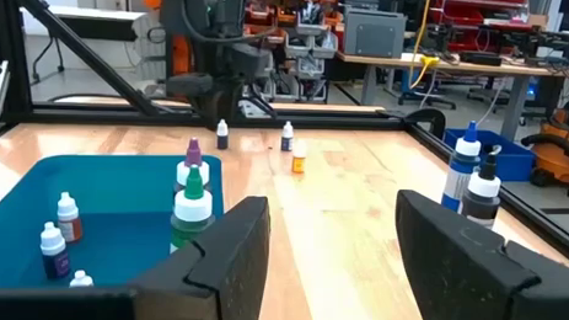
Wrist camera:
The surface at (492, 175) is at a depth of 37.6 cm.
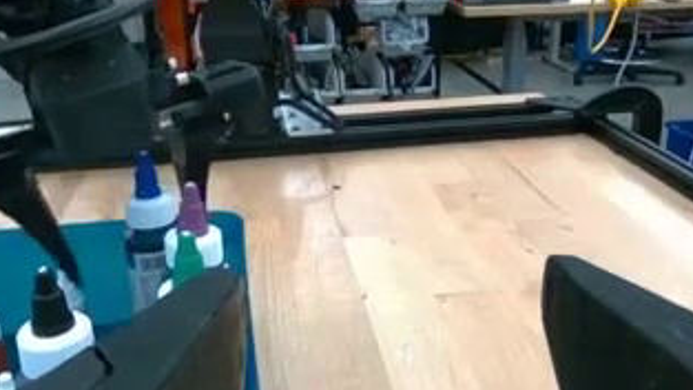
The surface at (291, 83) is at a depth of 80.2 cm.
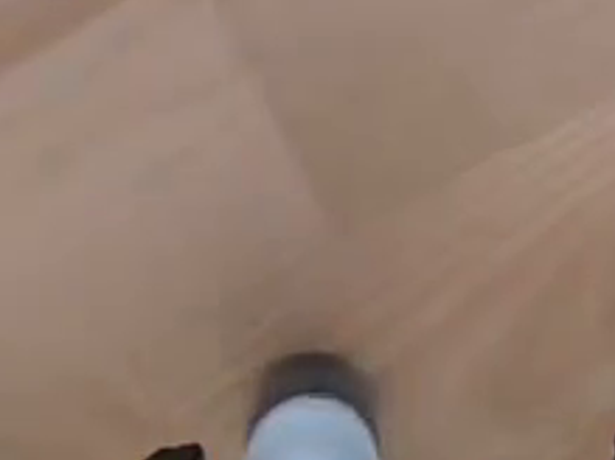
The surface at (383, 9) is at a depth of 13.7 cm.
